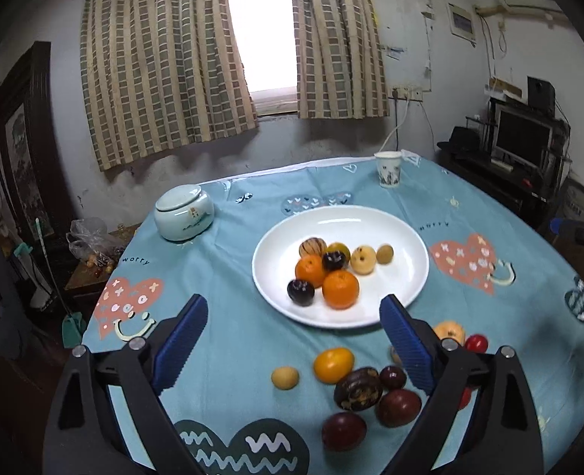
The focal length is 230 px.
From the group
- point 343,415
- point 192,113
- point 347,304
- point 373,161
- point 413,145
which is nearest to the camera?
point 343,415

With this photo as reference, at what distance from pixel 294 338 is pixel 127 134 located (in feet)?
3.786

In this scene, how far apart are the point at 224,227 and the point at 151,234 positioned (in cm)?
18.8

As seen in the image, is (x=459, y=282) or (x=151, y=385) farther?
(x=459, y=282)

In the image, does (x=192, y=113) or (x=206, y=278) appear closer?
(x=206, y=278)

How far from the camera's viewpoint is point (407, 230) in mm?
344

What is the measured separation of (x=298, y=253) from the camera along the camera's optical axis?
37.4 cm

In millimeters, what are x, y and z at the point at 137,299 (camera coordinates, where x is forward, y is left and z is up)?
(311, 252, -104)

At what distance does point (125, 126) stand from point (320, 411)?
1.246 metres

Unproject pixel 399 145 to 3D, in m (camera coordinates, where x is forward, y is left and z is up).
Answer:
(1.164, -0.619, 0.526)

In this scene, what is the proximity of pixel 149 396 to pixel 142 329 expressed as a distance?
11.72 inches

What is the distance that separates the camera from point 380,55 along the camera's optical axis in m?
0.786

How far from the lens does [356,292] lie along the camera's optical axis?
26.8 cm

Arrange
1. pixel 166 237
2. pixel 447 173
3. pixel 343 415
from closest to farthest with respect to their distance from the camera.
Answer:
1. pixel 343 415
2. pixel 166 237
3. pixel 447 173

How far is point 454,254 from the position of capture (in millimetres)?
323

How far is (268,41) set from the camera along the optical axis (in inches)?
31.49

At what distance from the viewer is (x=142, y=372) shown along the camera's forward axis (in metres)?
0.052

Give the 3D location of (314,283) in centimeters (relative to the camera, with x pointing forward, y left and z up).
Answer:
(29.9, -2.9, -6.0)

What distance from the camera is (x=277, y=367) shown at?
22.7cm

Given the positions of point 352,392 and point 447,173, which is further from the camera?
point 447,173

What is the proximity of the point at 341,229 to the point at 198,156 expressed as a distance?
946mm

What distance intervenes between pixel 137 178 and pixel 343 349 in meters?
1.294

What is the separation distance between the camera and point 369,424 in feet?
0.522
